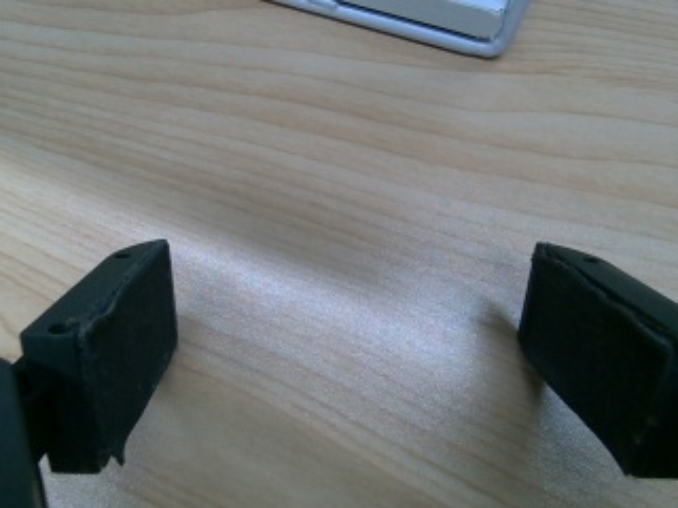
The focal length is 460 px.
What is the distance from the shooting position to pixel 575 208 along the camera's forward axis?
0.122m

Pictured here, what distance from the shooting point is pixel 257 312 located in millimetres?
104

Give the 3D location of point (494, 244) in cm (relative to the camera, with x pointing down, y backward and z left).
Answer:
(-0.2, -11.6, -3.8)

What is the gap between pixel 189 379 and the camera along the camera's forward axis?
3.78 inches

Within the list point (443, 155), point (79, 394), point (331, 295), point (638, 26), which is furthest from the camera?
point (638, 26)

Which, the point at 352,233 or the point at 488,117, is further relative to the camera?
the point at 488,117

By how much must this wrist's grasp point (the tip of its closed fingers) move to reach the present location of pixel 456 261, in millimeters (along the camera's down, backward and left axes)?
(-5, 0, -26)

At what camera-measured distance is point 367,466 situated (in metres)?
0.090

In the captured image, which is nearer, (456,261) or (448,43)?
(456,261)

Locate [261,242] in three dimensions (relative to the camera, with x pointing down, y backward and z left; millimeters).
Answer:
(-3, -112, 19)

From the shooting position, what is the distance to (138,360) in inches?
2.85

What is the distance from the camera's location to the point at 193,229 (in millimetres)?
113

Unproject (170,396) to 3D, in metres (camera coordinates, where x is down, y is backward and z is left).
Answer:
(0.030, -0.094, 0.035)

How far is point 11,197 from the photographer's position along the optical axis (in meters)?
0.114

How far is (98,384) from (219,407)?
0.123 ft

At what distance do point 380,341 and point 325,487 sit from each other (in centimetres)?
3.2

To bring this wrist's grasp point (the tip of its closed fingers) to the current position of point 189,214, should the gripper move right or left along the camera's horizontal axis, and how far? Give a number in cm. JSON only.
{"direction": "left", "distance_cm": 4.0}

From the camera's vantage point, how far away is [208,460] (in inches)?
3.50

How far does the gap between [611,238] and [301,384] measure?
84 mm

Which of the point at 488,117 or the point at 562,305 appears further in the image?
the point at 488,117

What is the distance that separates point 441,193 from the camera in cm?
12.2

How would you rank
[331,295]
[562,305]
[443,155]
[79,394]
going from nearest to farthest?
[79,394]
[562,305]
[331,295]
[443,155]

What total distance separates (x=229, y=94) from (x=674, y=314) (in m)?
0.118

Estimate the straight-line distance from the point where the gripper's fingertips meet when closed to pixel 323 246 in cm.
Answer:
1.0

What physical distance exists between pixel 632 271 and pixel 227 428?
100mm

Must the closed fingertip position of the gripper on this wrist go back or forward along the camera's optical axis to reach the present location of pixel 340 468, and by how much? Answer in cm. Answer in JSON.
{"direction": "back", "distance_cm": 2.3}

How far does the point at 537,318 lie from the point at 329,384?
4.3cm
